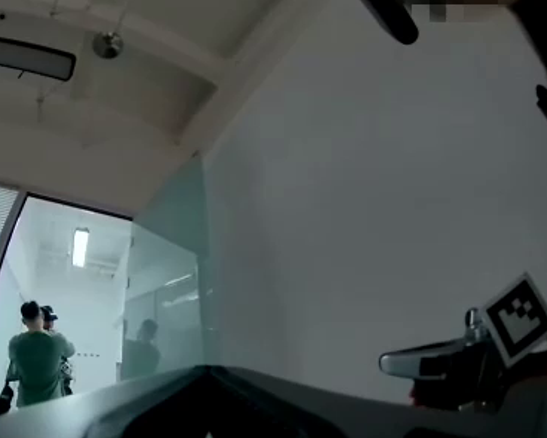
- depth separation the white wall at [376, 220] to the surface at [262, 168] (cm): 41.2
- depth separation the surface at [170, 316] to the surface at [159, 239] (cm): 30.0
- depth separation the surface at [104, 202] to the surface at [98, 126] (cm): 35.9
